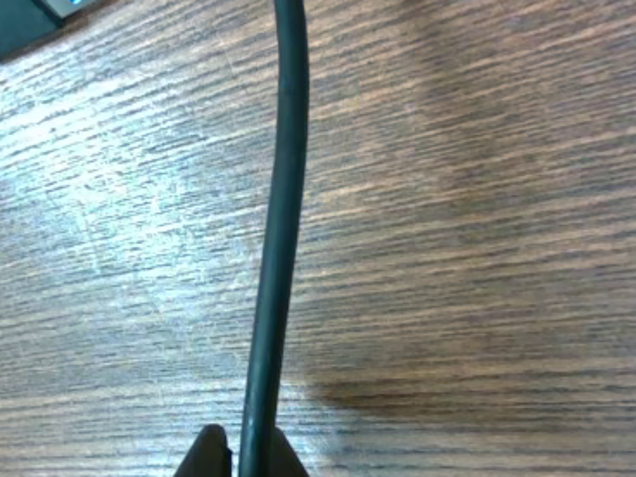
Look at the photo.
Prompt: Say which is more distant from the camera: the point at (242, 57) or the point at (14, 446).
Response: The point at (14, 446).

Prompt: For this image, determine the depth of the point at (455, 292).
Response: 9.6 centimeters.

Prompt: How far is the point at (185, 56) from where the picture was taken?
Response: 10.3 centimeters.

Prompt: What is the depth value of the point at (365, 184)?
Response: 9.8 centimeters.

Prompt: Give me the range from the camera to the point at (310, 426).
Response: 10.8 centimeters.

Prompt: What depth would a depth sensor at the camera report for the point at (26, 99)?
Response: 11.5 centimeters.

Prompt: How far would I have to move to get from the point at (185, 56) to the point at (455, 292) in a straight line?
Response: 6.4 centimeters.

